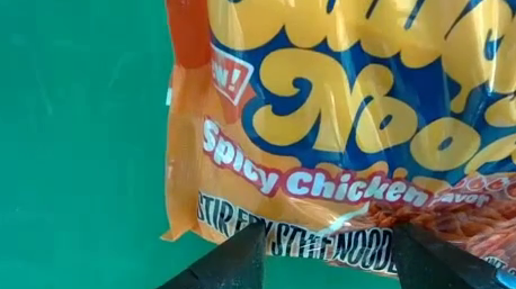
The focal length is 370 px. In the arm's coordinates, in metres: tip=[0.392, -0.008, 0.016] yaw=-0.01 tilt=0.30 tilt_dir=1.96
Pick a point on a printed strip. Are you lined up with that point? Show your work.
Printed strip: at (322, 215)
Spot straight below the gripper: (338, 245)
Offset right in the picture ≈ -0.004 m
Offset up in the picture ≈ 0.012 m
Picture right, in the arm's axes = (cos(yaw), sin(yaw)) = (cos(-0.01), sin(-0.01)) = (1.000, -0.010)
Picture up, in the arm's axes = (-sin(yaw), cos(yaw)) = (0.010, 1.000)
Move = offset right * picture right + offset up * picture up = -0.004 * (1.000, -0.010) + 0.012 * (0.010, 1.000) = (-0.004, 0.012) m
Target = tip + move = (0.392, -0.008) + (-0.004, 0.012) = (0.388, 0.004) m
Distance to move = sqrt((-0.004)^2 + 0.012^2) = 0.013 m
Lined up (within 0.02 m)? 0.013 < 0.02, so yes
